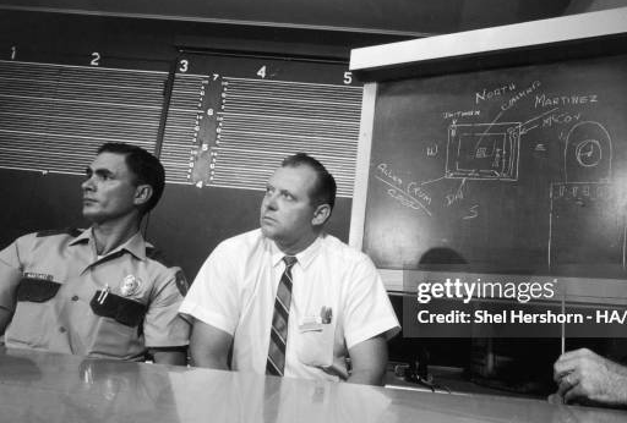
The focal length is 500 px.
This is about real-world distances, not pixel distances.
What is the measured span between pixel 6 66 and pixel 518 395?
277 cm

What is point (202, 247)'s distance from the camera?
7.52ft

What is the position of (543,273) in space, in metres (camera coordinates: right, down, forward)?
(0.59, 0.16, 1.25)

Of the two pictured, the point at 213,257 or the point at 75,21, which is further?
the point at 75,21

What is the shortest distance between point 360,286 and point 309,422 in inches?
39.1

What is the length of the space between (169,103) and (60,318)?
1289 millimetres

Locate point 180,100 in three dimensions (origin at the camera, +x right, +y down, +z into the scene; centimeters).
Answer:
(-64, -53, 244)

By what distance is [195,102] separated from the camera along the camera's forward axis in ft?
7.96

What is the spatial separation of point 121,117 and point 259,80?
2.25ft

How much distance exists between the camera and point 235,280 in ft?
4.26

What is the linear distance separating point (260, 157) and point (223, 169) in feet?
0.59

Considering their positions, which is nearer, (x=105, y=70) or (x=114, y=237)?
(x=114, y=237)

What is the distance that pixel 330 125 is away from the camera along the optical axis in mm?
2356

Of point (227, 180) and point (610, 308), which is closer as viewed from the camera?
point (610, 308)

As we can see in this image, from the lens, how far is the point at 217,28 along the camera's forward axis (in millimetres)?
2571

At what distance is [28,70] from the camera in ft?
8.53

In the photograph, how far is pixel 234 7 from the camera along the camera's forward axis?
8.09 ft

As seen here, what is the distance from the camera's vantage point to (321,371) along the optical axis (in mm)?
1214

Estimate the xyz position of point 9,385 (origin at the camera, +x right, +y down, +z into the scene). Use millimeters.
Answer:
(-205, 118, 347)

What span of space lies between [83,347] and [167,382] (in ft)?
3.75

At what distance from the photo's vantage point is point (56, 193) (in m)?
2.42

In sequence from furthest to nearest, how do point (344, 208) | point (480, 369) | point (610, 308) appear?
point (344, 208) → point (480, 369) → point (610, 308)

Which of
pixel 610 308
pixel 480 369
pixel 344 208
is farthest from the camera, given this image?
pixel 344 208
